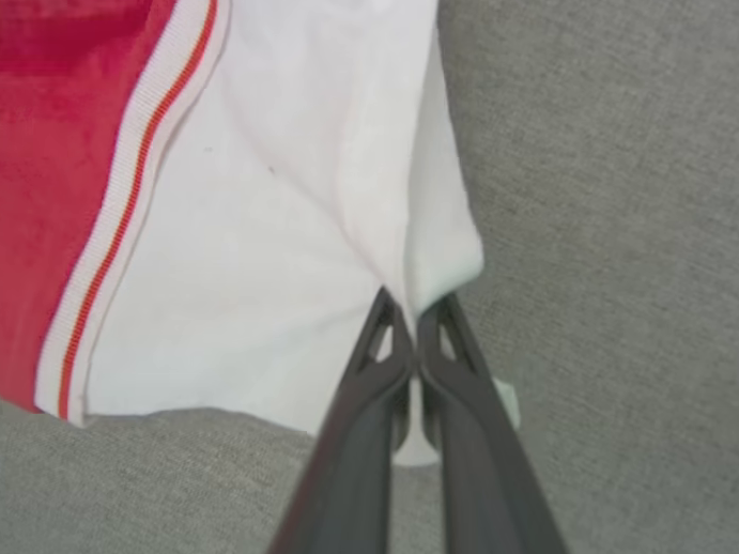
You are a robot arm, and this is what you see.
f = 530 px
The z-distance from the camera to the point at column 148, row 289 is 170 millimetres.
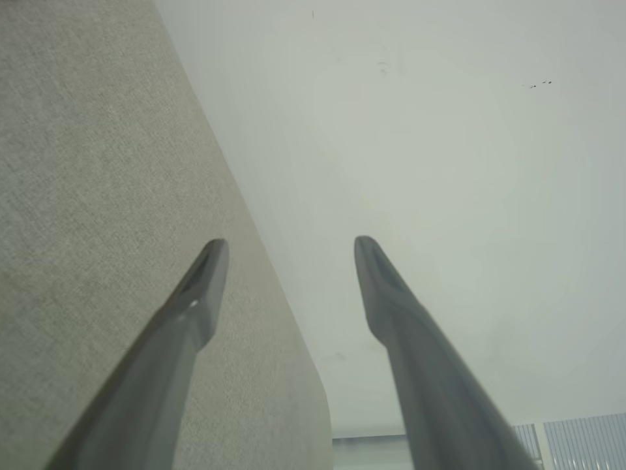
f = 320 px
The z-distance from the camera to the point at column 337, row 382 is 1064 millimetres.
